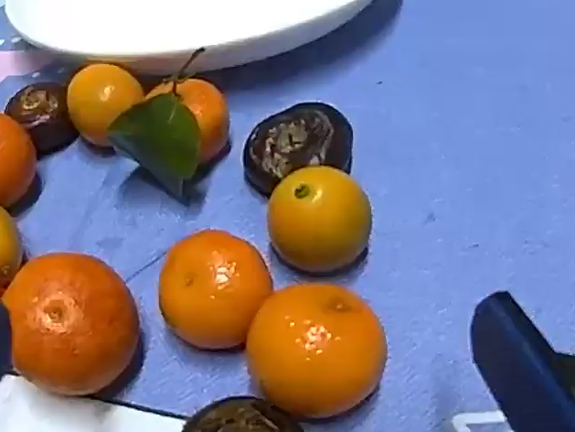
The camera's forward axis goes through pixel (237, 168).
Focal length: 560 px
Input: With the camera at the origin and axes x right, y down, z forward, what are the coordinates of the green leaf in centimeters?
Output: (-3.0, -0.1, 21.0)
